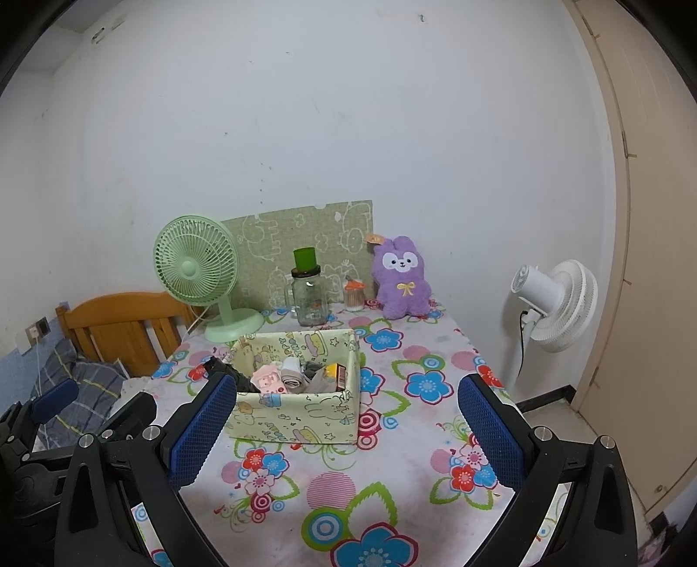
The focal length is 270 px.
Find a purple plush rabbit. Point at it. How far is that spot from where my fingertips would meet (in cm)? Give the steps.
Where the fingertips would meet: pixel (348, 372), depth ≈ 12.9 cm
Purple plush rabbit: pixel (403, 277), depth ≈ 64.4 cm
Forward = object depth - fingertip depth = 64.4 - 12.9 = 51.5 cm
Right of the fingertips ≈ 13.8 cm
Down from the fingertips ≈ -8.8 cm
Total distance = √(forward² + right² + down²) = √(51.5² + 13.8² + (-8.8)²) = 54.0 cm
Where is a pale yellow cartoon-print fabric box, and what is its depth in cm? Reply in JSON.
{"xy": [301, 419], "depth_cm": 30.4}
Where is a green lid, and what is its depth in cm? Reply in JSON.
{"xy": [305, 259], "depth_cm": 61.5}
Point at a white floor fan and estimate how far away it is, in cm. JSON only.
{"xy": [553, 305], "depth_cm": 60.0}
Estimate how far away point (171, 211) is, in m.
0.67
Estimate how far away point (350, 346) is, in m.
0.38
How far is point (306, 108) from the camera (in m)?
0.59
